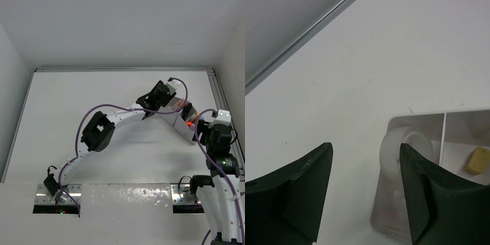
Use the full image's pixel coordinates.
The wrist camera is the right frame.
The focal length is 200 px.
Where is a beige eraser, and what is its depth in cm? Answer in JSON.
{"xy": [478, 160], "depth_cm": 18.6}
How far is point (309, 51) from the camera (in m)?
0.317
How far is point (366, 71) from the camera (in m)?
0.273
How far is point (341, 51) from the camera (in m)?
0.296
